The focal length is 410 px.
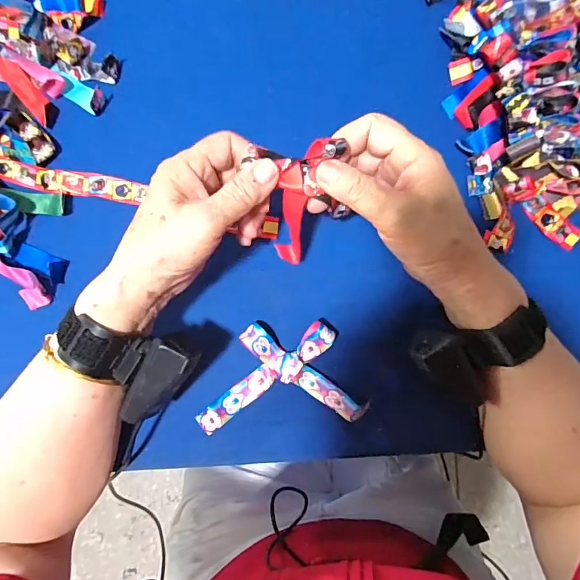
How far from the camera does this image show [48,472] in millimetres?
280

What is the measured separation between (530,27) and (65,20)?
1.481ft

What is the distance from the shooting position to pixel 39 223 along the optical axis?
36.8 centimetres

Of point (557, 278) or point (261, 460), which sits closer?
point (261, 460)

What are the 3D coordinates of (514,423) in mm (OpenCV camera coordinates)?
(174, 104, 321)

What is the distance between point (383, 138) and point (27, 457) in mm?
317

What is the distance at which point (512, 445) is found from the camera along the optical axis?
0.330m

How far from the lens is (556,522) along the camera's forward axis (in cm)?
32.3

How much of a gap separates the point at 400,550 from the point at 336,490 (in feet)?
0.440

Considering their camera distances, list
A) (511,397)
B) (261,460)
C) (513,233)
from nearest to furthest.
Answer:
(511,397), (261,460), (513,233)

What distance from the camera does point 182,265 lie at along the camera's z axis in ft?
0.892

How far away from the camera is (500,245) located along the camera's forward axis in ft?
1.265

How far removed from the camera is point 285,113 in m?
0.460

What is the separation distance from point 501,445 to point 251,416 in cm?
20.7

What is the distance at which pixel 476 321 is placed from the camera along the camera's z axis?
0.295m

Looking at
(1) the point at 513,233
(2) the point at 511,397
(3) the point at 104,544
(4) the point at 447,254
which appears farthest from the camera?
(3) the point at 104,544

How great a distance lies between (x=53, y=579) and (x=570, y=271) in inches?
20.12

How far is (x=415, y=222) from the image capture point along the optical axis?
0.855ft

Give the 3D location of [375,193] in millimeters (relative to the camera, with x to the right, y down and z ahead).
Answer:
(55, -62, 265)

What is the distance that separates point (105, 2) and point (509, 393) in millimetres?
508

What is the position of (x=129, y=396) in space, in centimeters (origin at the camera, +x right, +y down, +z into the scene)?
(-11.5, 7.7, 29.7)

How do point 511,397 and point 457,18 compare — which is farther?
point 457,18

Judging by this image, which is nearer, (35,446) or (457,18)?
(35,446)
